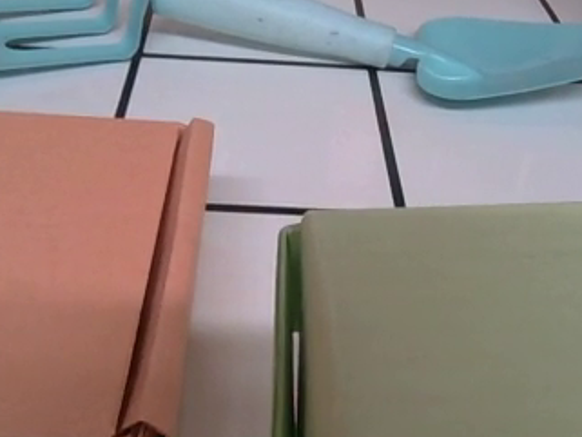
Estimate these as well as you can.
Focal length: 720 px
more distant of the spot at pixel (445, 97) / the spot at pixel (303, 176):
spot at pixel (445, 97)
the spot at pixel (220, 216) depth value (millimeters):
230
camera-nearest of the spot at pixel (135, 155) and the spot at pixel (118, 242):
spot at pixel (118, 242)
distance from camera to the spot at pixel (494, 37) (millimeters):
320
distance between the spot at pixel (135, 155) and the spot at pixel (145, 329) (millimeters):
58
the spot at pixel (445, 97) / the spot at pixel (494, 37) distance (millimeters):
50
depth to the spot at pixel (145, 329) (millimeters):
140
